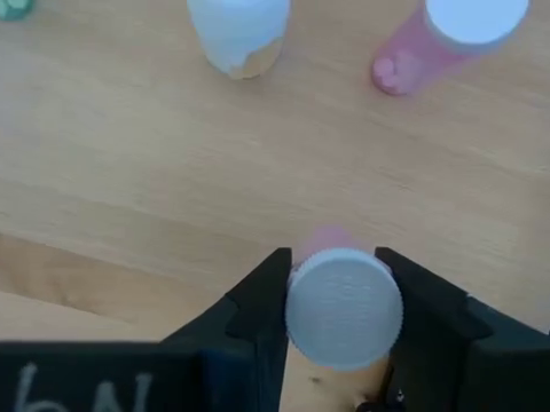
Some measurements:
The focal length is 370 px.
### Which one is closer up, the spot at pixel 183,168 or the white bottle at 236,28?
the white bottle at 236,28

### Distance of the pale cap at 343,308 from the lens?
0.077 meters

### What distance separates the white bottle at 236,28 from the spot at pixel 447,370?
0.105 meters

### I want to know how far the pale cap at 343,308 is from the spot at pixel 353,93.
0.111 meters

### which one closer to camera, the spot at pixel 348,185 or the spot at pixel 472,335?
the spot at pixel 472,335

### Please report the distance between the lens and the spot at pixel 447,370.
0.063 meters

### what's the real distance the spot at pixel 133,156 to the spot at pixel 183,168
0.021 meters

